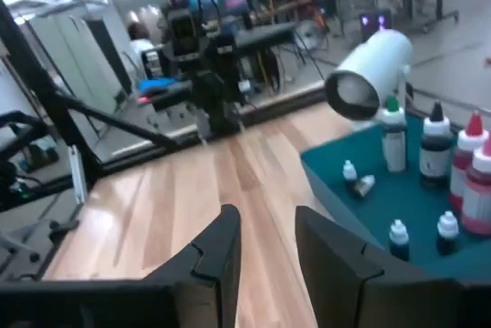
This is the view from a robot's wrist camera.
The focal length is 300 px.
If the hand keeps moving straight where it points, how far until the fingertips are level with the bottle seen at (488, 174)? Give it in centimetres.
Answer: The bottle seen at (488, 174) is 17.6 centimetres ahead.
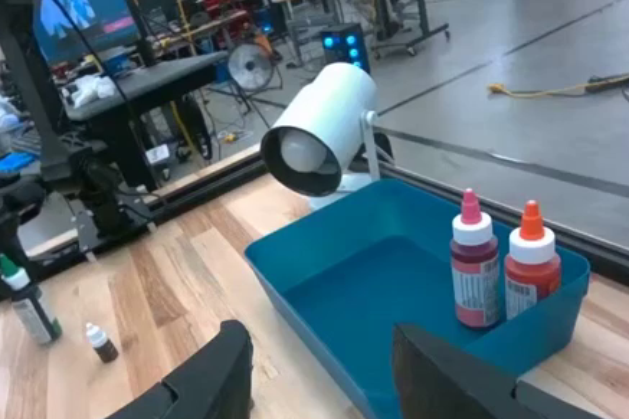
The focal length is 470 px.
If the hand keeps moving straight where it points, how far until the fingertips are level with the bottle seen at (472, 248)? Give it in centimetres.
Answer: The bottle seen at (472, 248) is 23.6 centimetres ahead.
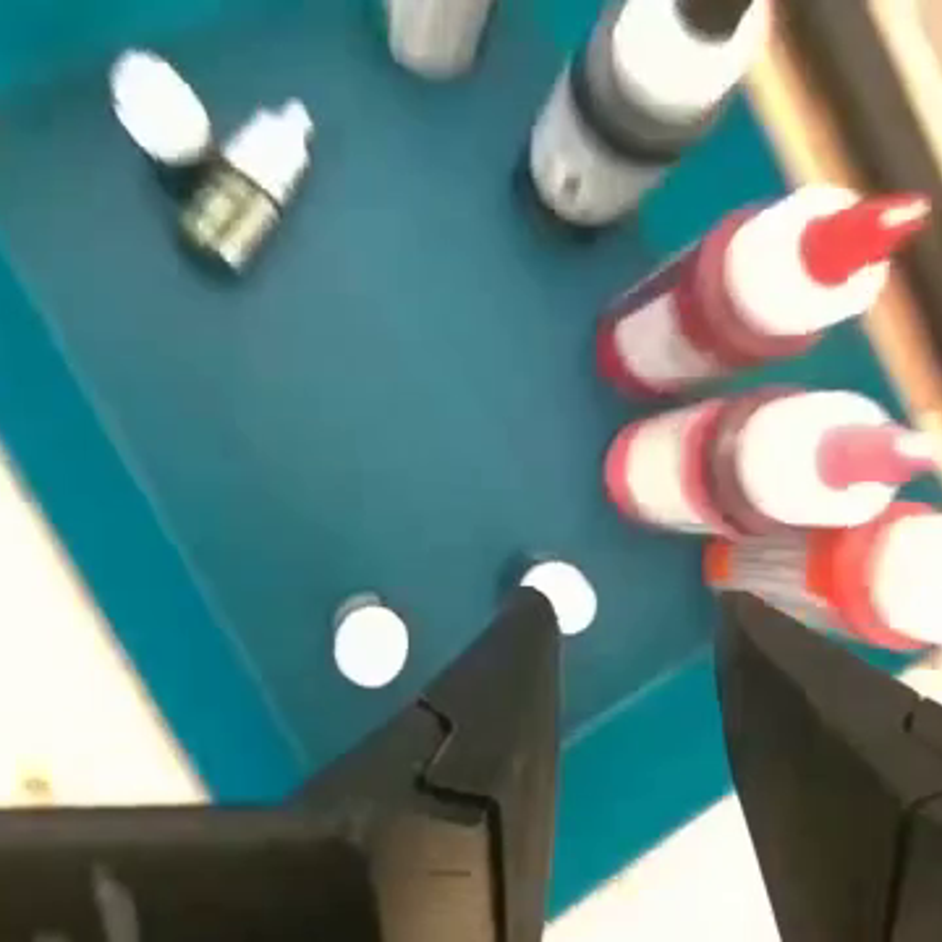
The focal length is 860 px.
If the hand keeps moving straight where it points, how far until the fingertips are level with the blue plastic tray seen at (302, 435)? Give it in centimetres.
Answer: The blue plastic tray seen at (302, 435) is 13.3 centimetres ahead.
